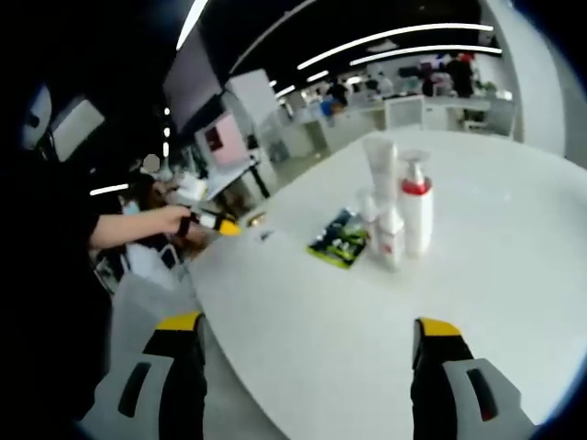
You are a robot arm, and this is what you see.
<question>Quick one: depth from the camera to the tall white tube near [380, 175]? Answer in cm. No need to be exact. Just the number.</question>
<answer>26</answer>
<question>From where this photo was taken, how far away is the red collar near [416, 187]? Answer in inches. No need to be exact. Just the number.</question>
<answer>9</answer>
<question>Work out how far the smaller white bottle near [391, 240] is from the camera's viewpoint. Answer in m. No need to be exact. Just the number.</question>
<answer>0.24</answer>
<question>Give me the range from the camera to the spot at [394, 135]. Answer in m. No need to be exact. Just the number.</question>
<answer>0.85</answer>
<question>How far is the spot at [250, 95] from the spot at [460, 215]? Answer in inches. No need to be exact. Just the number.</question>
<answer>193</answer>
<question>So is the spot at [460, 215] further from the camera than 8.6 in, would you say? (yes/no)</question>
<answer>yes</answer>
